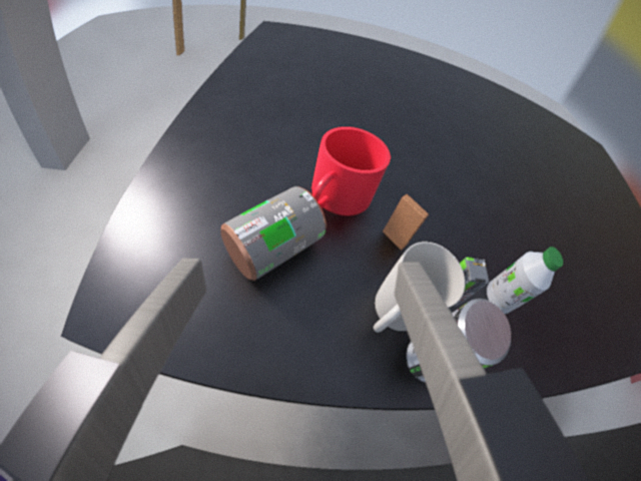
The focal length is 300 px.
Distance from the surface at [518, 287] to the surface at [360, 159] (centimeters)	30.4
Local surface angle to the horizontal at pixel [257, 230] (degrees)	13
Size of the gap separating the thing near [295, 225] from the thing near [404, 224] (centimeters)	9.8
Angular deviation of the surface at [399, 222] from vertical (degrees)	0
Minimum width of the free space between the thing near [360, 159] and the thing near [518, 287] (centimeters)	22.8
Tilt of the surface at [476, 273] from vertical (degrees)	90
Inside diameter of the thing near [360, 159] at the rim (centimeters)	8.7
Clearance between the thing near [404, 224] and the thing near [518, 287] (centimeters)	15.0
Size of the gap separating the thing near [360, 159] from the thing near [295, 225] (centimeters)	0.7
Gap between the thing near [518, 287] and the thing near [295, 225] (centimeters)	26.6
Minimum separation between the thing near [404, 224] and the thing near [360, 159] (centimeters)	4.3
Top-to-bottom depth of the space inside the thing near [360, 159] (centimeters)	8.2
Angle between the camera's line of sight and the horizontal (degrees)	56
